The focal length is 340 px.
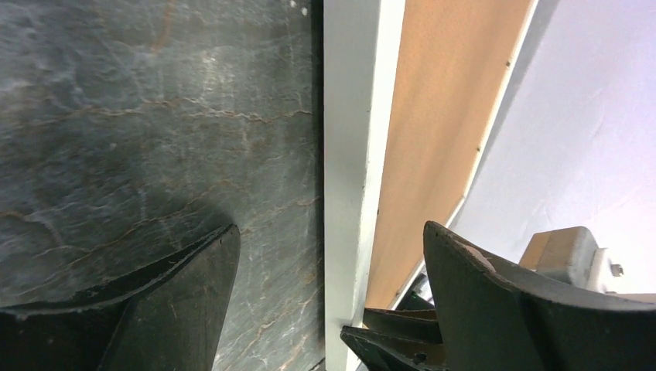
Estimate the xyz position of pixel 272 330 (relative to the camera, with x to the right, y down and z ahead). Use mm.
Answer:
(-41, 98, 228)

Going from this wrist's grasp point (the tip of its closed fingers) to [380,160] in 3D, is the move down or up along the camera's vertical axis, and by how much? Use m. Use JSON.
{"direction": "up", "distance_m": 0.033}

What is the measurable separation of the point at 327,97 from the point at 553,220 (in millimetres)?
743

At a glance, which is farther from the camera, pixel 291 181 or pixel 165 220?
pixel 291 181

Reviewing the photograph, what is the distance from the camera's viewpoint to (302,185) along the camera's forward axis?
18.3 cm

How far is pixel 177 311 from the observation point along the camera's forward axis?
8.9cm

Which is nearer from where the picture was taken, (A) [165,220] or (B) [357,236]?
(A) [165,220]

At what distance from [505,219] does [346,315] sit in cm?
64.0

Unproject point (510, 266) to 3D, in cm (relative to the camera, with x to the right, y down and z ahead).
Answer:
(5.0, 2.2, 9.3)

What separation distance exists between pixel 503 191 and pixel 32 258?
32.07 inches

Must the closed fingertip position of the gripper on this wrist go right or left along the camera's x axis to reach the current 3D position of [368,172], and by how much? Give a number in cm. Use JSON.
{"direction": "right", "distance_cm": 2.0}

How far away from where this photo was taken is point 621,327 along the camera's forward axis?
1.85 inches

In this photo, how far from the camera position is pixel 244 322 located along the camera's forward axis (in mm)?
193

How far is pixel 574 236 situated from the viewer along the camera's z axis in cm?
14.9

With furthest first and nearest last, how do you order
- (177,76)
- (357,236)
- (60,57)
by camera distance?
(357,236), (177,76), (60,57)

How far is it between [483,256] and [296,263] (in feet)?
0.450

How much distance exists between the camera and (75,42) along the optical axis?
7.8 centimetres

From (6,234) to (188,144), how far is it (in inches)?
2.04

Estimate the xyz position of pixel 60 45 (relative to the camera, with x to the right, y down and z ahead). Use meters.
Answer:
(-0.062, -0.032, 0.076)

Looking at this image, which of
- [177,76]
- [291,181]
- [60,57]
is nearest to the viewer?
[60,57]

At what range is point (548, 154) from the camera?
0.707m

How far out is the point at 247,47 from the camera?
0.117 meters

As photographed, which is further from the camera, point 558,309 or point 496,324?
point 496,324

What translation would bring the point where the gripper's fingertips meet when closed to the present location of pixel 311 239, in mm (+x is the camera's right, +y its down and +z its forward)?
(-12, 16, 68)

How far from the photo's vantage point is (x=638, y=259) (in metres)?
0.645

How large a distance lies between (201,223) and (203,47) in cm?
6.7

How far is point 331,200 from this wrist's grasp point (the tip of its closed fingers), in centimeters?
4.1
